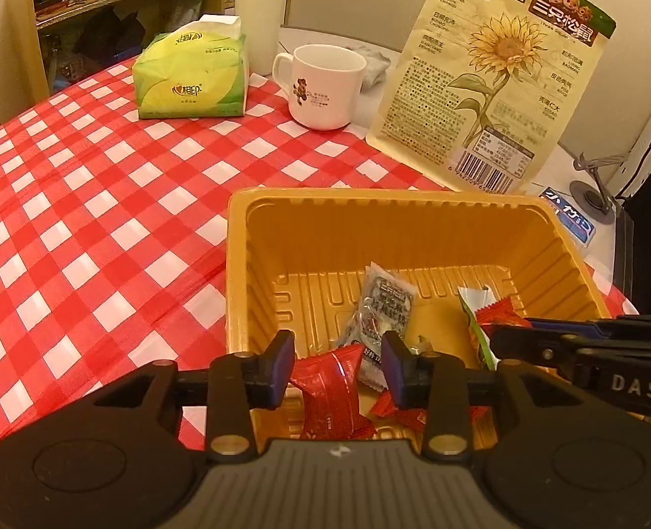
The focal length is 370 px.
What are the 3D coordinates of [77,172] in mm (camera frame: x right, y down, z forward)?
(-270, -96, 329)

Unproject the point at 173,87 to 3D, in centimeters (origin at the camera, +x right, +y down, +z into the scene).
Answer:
(-17.5, -19.8, 36.3)

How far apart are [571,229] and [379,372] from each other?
28.4 cm

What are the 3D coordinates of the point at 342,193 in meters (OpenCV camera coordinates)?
(0.012, -0.051, 0.263)

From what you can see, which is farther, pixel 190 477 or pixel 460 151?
pixel 460 151

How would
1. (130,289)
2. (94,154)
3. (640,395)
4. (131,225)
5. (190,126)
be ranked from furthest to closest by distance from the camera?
(190,126)
(94,154)
(131,225)
(130,289)
(640,395)

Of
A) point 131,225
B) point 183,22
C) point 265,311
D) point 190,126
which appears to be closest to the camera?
point 265,311

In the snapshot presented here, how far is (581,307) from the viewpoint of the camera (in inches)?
9.84

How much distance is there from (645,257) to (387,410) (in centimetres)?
71.8

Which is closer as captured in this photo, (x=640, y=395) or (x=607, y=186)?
(x=640, y=395)

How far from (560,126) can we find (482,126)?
0.282ft

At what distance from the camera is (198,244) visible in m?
0.30

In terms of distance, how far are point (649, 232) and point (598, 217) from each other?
0.28 m

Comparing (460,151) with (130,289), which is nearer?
(130,289)

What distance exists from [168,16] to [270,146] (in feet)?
3.64

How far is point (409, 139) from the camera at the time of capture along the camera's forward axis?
0.40 meters

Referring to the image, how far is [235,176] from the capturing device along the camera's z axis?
35.6 cm

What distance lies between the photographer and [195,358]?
0.24 metres

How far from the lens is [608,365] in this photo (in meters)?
0.11

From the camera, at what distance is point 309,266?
0.29 meters

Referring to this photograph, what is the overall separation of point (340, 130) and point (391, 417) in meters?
0.34

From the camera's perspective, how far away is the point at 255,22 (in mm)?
428

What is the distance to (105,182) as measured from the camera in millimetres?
327
